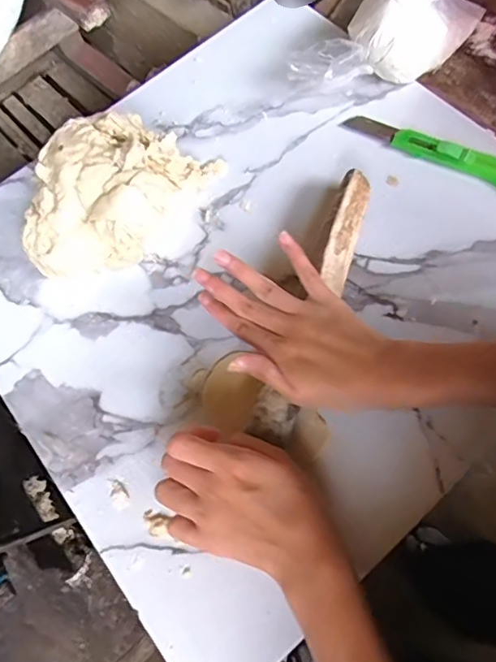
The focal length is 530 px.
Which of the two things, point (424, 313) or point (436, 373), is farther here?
point (424, 313)

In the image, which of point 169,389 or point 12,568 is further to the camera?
point 12,568

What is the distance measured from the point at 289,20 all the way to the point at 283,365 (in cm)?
41.0

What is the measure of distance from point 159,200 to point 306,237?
0.14 m

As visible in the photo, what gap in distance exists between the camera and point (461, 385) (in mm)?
345

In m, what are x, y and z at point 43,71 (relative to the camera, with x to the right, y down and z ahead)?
(-0.437, -0.554, 1.107)

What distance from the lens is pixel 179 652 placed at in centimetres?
38.0

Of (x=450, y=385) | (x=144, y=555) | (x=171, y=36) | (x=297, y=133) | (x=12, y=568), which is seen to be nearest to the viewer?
(x=450, y=385)

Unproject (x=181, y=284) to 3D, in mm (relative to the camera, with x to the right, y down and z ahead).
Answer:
(-60, -42, 475)

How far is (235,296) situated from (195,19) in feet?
2.37

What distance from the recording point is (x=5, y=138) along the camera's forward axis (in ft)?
3.54

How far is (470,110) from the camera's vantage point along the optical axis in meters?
0.50

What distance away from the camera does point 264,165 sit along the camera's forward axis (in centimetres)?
50.8

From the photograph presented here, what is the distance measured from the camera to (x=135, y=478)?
423 millimetres

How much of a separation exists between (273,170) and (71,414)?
0.29 m

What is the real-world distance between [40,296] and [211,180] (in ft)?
0.64

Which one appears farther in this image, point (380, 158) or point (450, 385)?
point (380, 158)

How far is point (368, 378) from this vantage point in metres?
0.36

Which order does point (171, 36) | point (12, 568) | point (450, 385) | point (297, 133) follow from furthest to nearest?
point (171, 36), point (12, 568), point (297, 133), point (450, 385)

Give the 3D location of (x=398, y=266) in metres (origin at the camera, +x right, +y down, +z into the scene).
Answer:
(0.132, -0.056, 0.452)

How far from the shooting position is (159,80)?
577 millimetres

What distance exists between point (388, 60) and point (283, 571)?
0.45 meters

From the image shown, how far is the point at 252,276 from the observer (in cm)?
39.7
